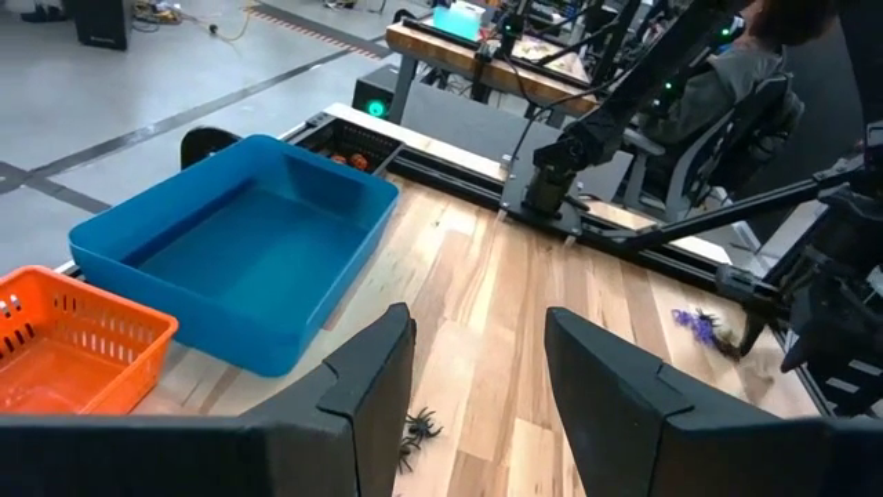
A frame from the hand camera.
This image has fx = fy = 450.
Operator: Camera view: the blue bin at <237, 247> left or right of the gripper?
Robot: left
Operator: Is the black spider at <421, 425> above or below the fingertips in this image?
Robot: below
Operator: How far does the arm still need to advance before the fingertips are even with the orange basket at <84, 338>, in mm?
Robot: 179 mm
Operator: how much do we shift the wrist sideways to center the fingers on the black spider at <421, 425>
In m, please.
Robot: left: 0.029 m
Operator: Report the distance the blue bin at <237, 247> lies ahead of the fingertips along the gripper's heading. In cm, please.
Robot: 32.9 cm
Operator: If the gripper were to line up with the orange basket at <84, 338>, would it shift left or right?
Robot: left
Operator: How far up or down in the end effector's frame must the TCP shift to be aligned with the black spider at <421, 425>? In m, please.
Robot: down: 0.193 m
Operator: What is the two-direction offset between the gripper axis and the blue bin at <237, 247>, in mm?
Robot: left: 221 mm; down: 95 mm
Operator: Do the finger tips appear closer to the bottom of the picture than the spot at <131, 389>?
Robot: no
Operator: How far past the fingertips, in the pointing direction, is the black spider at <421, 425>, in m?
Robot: 0.187 m
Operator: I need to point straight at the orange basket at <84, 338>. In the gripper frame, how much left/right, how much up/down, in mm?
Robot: left: 268 mm; down: 111 mm
